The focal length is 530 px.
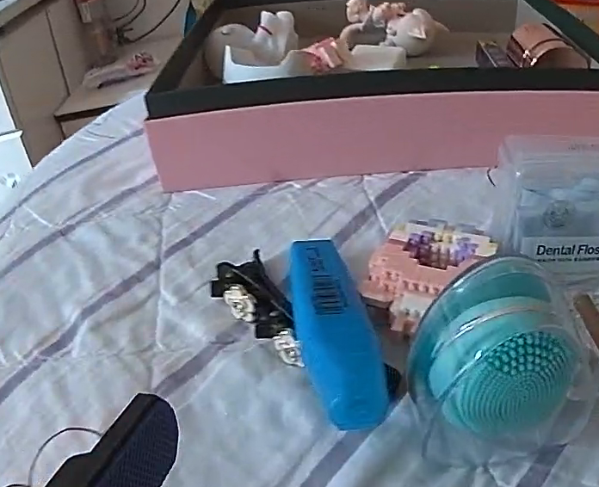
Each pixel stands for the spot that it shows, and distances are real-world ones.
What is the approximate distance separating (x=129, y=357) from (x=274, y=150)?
0.136 meters

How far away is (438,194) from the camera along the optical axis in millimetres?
268

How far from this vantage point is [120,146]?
349mm

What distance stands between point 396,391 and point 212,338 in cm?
7.8

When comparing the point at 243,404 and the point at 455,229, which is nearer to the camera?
the point at 243,404

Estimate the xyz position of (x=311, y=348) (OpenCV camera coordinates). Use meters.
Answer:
(0.004, 0.034, 0.170)

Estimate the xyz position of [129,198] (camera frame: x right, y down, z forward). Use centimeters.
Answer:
(-10.0, -2.6, 29.9)

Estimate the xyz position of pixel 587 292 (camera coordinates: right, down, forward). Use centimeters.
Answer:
(12.2, 2.1, 20.1)

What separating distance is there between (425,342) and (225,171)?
180mm

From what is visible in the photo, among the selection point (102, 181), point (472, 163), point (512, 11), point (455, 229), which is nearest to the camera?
point (455, 229)

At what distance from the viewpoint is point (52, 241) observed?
0.902 feet

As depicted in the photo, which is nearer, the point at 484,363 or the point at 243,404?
the point at 484,363

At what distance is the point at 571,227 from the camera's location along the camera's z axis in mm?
185

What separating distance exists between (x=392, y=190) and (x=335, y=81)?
65 millimetres

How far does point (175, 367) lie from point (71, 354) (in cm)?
5.1

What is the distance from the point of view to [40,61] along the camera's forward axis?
1.094 m

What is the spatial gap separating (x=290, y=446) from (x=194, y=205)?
0.511 feet

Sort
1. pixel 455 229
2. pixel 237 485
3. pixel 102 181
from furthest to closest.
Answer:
1. pixel 102 181
2. pixel 455 229
3. pixel 237 485

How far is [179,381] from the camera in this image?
195 millimetres

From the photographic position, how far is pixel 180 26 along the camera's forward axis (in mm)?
1391

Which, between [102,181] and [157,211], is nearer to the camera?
[157,211]

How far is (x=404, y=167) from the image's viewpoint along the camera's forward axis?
0.946 feet

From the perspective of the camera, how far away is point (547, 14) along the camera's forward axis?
369mm
